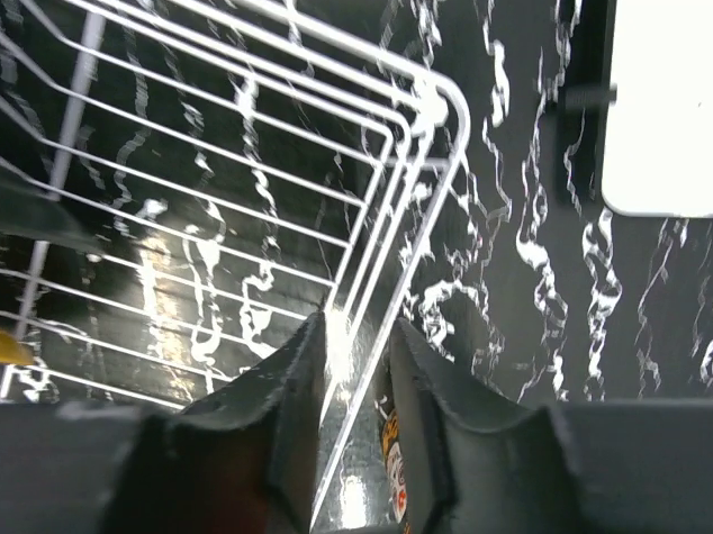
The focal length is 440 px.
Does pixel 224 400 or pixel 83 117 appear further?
pixel 83 117

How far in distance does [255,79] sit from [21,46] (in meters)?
0.146

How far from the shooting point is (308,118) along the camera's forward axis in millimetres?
306

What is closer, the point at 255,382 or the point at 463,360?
the point at 255,382

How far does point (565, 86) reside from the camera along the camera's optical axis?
318 millimetres

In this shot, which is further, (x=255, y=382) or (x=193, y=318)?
(x=193, y=318)

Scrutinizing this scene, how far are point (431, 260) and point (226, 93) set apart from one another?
0.187 meters

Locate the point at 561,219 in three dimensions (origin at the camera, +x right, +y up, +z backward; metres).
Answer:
(0.160, 0.037, -0.340)

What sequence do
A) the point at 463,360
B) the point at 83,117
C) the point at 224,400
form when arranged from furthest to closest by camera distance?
the point at 463,360
the point at 83,117
the point at 224,400

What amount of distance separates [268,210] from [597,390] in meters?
0.316

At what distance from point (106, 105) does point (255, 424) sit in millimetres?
303

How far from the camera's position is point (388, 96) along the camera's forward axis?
0.308 m

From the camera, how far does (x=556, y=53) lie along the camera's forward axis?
0.313m

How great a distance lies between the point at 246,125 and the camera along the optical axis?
30.3cm

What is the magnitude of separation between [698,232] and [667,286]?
0.050 metres

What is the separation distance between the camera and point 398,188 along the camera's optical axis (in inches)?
12.69

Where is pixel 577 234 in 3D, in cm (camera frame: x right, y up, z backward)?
(17.4, 2.6, -34.4)

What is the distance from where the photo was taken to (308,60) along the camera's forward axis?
29.8cm

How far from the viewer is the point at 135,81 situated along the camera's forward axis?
0.290 metres

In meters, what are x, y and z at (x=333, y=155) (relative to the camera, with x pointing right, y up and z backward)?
(-0.016, 0.079, -0.313)

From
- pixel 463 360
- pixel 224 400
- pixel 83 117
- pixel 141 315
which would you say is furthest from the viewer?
pixel 463 360

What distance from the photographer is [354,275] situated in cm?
33.3

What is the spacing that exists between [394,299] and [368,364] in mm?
57
